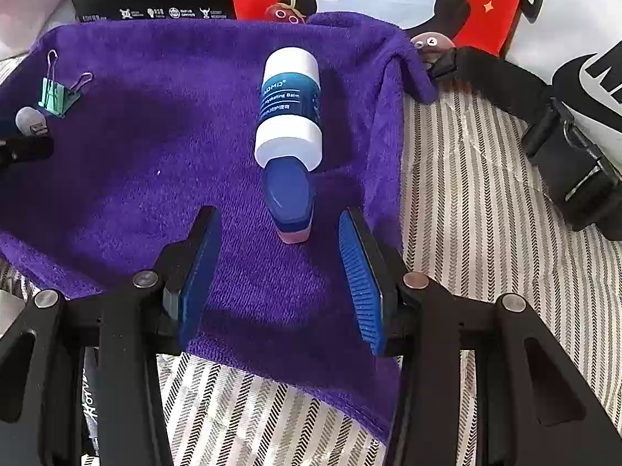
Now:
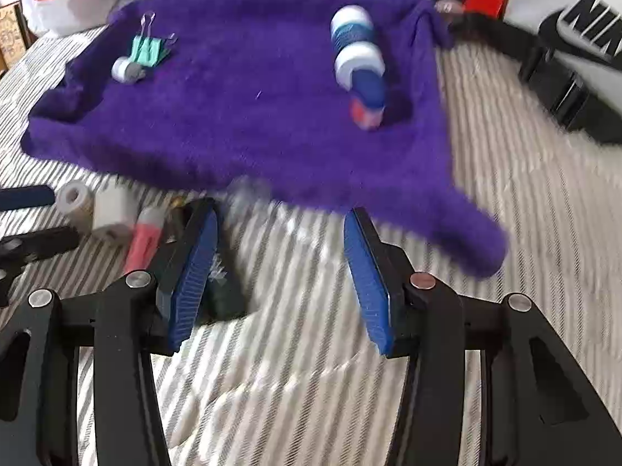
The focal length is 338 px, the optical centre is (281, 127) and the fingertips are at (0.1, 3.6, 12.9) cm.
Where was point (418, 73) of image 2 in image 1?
[379, 145]
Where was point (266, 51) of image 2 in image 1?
[184, 103]
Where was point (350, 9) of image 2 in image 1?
[289, 53]
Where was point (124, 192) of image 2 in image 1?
[4, 298]
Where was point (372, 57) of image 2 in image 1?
[303, 138]
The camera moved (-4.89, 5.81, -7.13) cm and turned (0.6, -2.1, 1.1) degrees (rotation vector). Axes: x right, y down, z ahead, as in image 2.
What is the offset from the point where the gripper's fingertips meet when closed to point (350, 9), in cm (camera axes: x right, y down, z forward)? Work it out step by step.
Same point in image 1: (289, 53)
Lens distortion: too large to triangulate
Estimated depth ≈ 28.2 cm
Right of the camera ≈ 6.2 cm
Down from the camera ≈ -10.5 cm
Offset = (right, down, depth) − fingertips = (6.2, -10.5, 28.2) − (0.1, 3.6, 12.9) = (6.1, -14.1, 15.3) cm
Would the fingertips close on that exact spot? no
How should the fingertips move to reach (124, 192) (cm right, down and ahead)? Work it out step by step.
Same point in image 1: (4, 298)
Lens distortion: too large to triangulate
Estimated depth ≈ 20.0 cm
Right of the camera ≈ -10.2 cm
Down from the camera ≈ 4.2 cm
Offset = (right, down, depth) − fingertips = (-10.2, 4.2, 20.0) − (0.1, 3.6, 12.9) = (-10.3, 0.6, 7.1) cm
Would the fingertips close on that exact spot? no
